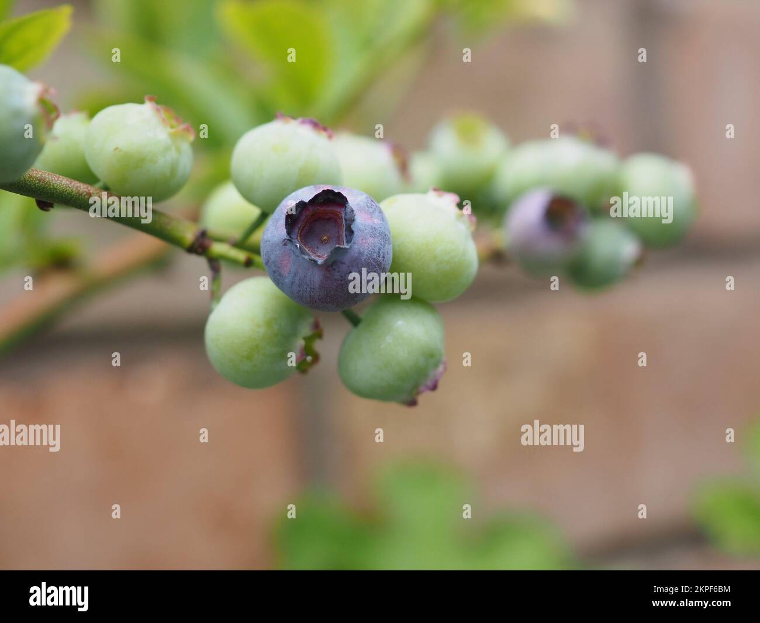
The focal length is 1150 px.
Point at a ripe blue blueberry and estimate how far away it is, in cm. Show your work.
Location: (325, 245)
Edge pixels: (272, 280), (379, 208)
Size in the image = sqrt((379 - 272)^2 + (280 - 208)^2) = 129 px
Real size ≈ 1.3 cm
Depth = focal length * real size / size in the image = 1150 * 1.3 / 129 = 11.6 cm
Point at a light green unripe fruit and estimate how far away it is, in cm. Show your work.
Location: (559, 171)
Edge pixels: (496, 172), (616, 171)
Size in the image = sqrt((616 - 496)^2 + (172 - 171)^2) = 120 px
Real size ≈ 1.7 cm
Depth = focal length * real size / size in the image = 1150 * 1.7 / 120 = 16.3 cm
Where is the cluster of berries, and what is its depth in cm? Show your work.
Location: (334, 257)
Edge pixels: (263, 124), (413, 403)
Size in the image = sqrt((413 - 263)^2 + (403 - 124)^2) = 317 px
Real size ≈ 3.4 cm
Depth = focal length * real size / size in the image = 1150 * 3.4 / 317 = 12.3 cm
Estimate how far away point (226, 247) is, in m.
0.126
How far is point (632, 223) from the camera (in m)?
0.166
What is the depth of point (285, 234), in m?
0.116
